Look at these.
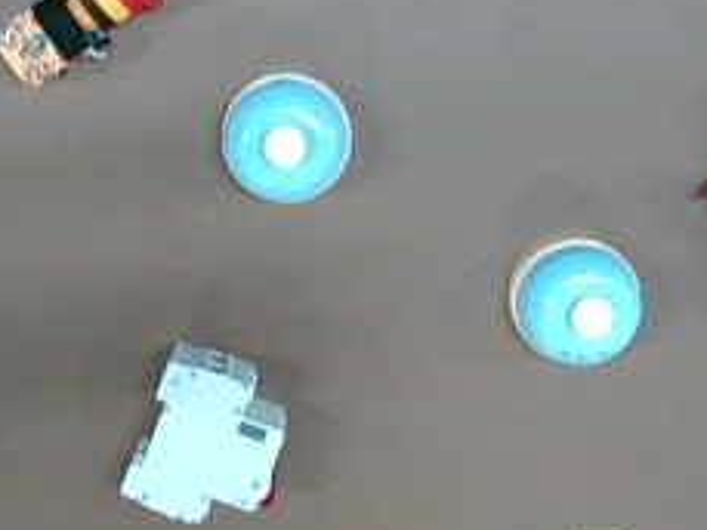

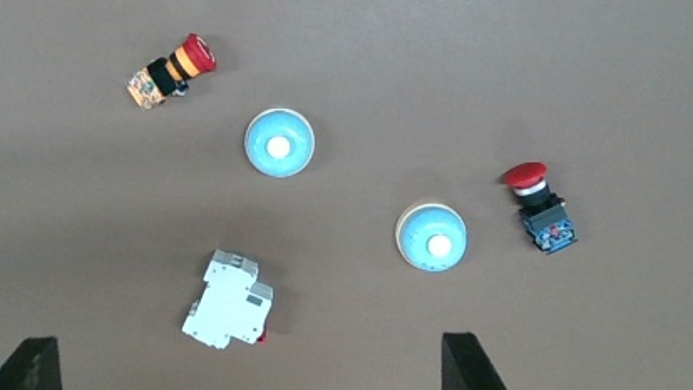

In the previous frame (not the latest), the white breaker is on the left.
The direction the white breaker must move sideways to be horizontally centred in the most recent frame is right.
